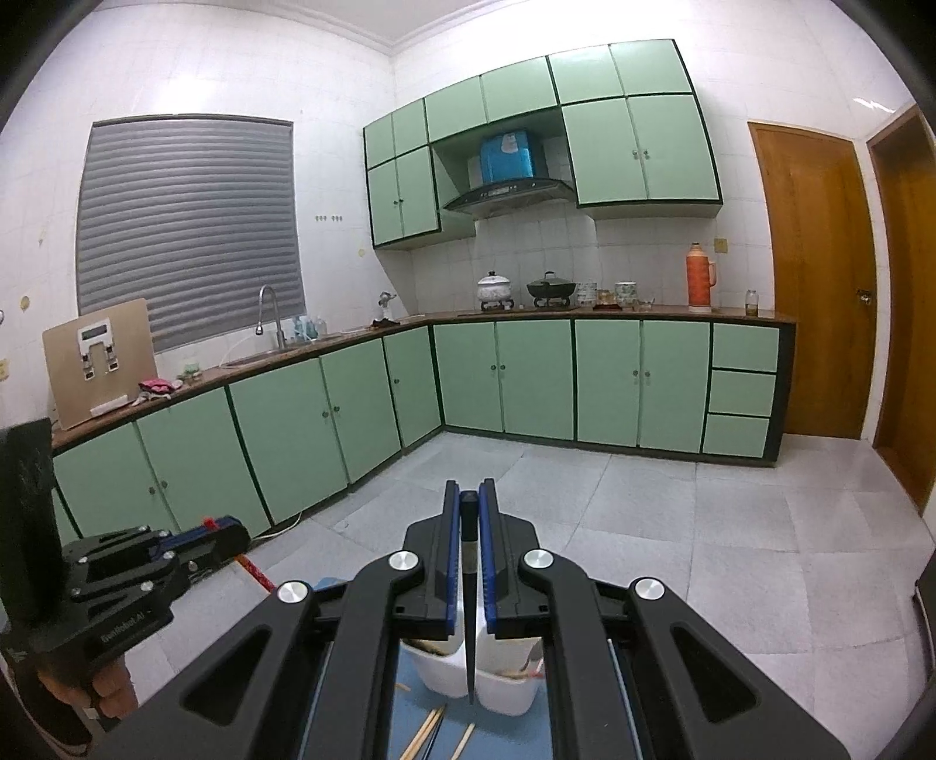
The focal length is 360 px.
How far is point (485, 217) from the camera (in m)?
2.439
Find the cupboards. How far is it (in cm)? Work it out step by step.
Pixel: (533, 380)
Endpoints: (502, 321), (505, 431)
Span in pixels = √((505 - 502)² + (431 - 321)²) = 110 px
Actual span ≈ 69.5 cm
Distance from the camera = focal length · actual span / span in pixels = 360 · 69.5 / 110 = 227.5 cm
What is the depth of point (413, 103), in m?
1.920
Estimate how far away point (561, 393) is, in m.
2.001
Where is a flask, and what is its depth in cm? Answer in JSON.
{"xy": [698, 276], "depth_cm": 144.6}
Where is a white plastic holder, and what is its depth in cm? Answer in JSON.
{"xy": [503, 693], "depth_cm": 27.0}
